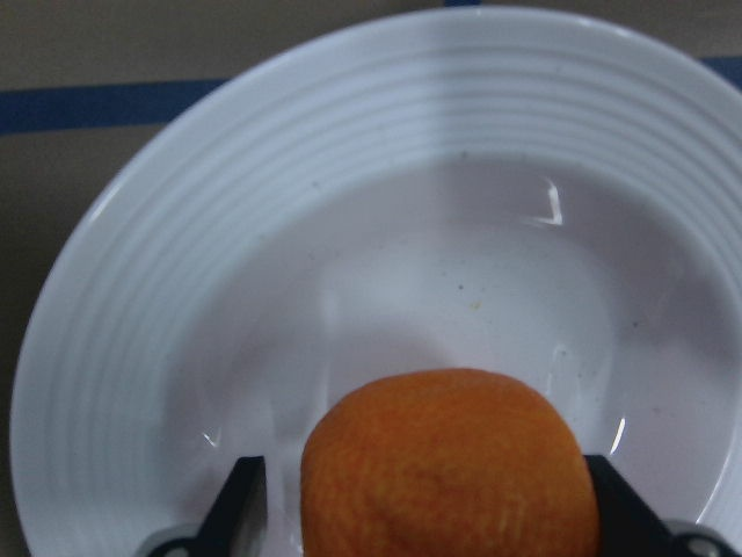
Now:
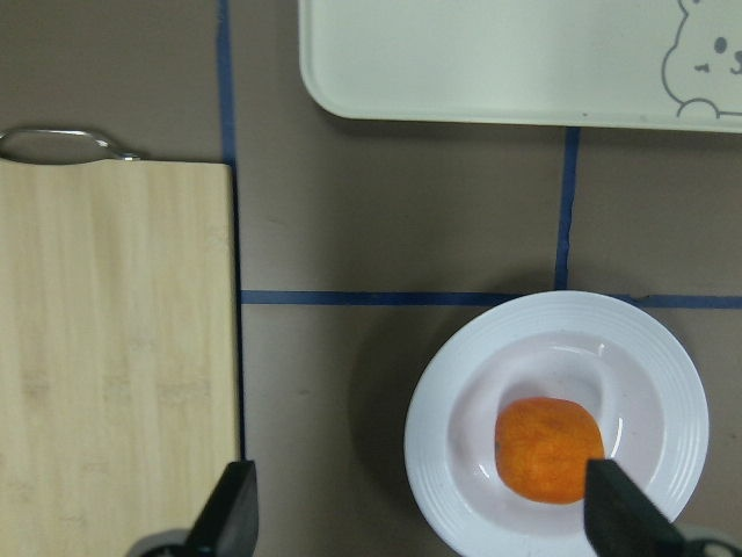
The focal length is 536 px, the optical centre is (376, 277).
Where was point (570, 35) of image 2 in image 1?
out of view
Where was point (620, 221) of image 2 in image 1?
out of view
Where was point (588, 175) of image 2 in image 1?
out of view
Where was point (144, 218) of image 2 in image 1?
out of view
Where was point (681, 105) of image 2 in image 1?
out of view
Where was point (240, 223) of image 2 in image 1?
out of view
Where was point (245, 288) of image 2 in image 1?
out of view
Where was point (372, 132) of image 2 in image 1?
out of view
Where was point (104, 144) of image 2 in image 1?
out of view
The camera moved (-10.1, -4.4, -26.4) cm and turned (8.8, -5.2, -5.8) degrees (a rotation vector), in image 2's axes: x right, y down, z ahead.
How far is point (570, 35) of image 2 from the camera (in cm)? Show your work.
Same point in image 1: out of view, so can't triangulate
Depth by eye ≈ 37.5 cm
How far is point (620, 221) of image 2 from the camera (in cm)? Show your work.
Same point in image 1: out of view, so can't triangulate
Depth by eye ≈ 40.3 cm
